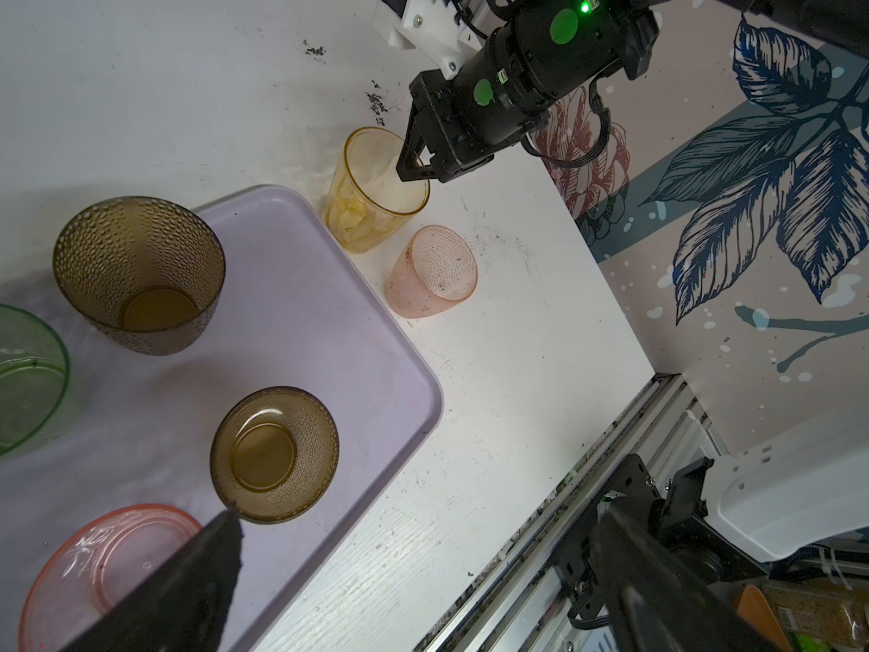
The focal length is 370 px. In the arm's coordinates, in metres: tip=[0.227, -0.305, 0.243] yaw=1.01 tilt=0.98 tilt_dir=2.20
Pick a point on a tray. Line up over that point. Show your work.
Tray: pixel (301, 327)
Where the gripper would land: (289, 508)
Gap right in the image ≈ 0.008 m
Gap up in the image ≈ 0.135 m
Image right, in the arm's axes = (cos(yaw), sin(yaw)) = (cos(1.01), sin(1.01)) = (0.532, 0.847)
Image up, in the arm's axes = (-sin(yaw), cos(yaw)) = (-0.847, 0.532)
Move = gap right × image right + gap up × image up = 0.008 × (0.532, 0.847) + 0.135 × (-0.847, 0.532) = (-0.110, 0.079) m
New position = tip + move = (0.227, -0.305) + (-0.110, 0.079) = (0.117, -0.226) m
Length of the move = √((-0.110)² + 0.079²) = 0.135 m
Lined up to begin with (within 0.02 m)? 0.135 ≥ 0.02, so no
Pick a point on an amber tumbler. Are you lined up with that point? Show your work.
Amber tumbler: pixel (138, 256)
Where the gripper would land: (289, 508)
Gap right in the image ≈ -0.112 m
Gap up in the image ≈ 0.147 m
Image right, in the arm's axes = (cos(yaw), sin(yaw)) = (cos(1.01), sin(1.01)) = (0.532, 0.847)
Image up, in the arm's axes = (-sin(yaw), cos(yaw)) = (-0.847, 0.532)
Move = gap right × image right + gap up × image up = -0.112 × (0.532, 0.847) + 0.147 × (-0.847, 0.532) = (-0.184, -0.017) m
New position = tip + move = (0.227, -0.305) + (-0.184, -0.017) = (0.043, -0.322) m
Length of the move = √((-0.184)² + (-0.017)²) = 0.185 m
Lined up (within 0.02 m)? 0.185 ≥ 0.02, so no
